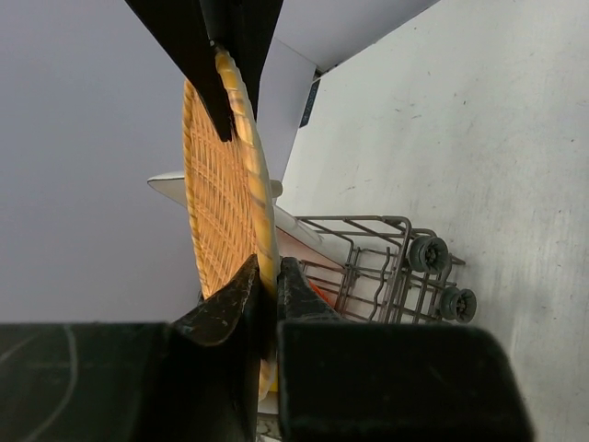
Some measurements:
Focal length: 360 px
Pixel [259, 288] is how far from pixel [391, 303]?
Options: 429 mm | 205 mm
205 mm
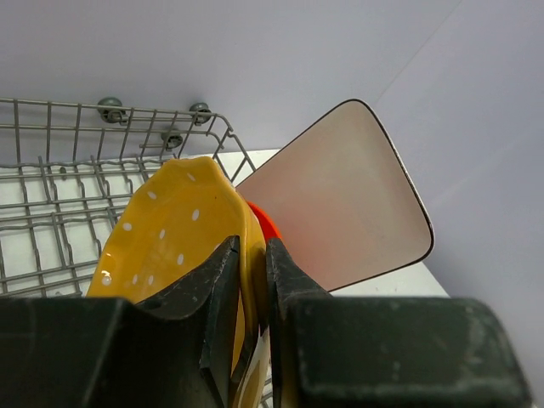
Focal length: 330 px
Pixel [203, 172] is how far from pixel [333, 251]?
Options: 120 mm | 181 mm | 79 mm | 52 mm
181 mm
